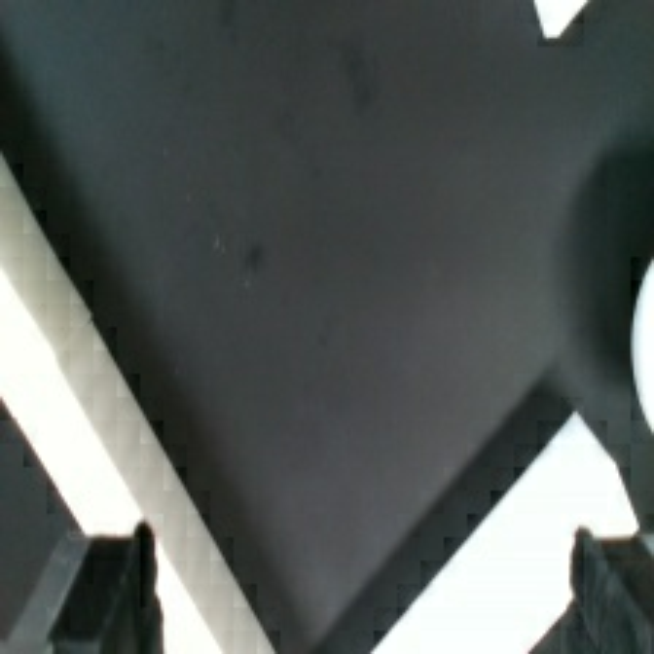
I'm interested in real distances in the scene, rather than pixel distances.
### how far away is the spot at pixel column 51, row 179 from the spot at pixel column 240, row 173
0.075 meters.

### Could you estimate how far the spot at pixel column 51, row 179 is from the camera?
0.185 meters.

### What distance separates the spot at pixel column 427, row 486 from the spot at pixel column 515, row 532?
0.038 meters.

